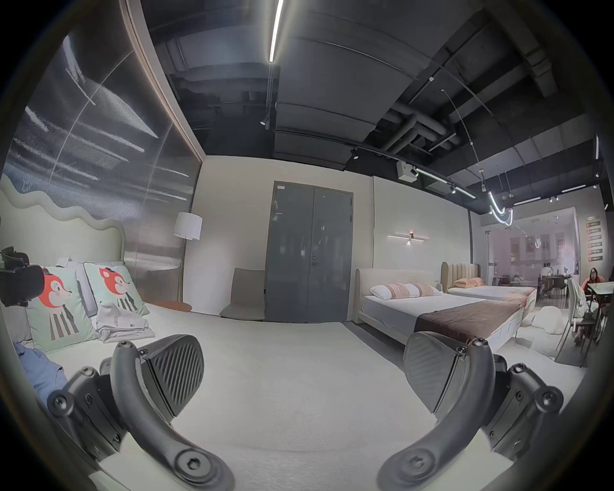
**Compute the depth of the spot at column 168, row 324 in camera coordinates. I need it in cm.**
81.6 cm.

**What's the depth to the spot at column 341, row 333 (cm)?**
109.6 cm.

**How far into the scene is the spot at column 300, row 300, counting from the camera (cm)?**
285.0 cm.

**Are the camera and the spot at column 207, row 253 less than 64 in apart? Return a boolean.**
False

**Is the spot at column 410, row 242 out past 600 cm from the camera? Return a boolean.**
False

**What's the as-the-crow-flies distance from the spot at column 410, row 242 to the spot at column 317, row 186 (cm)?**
216.1 cm.

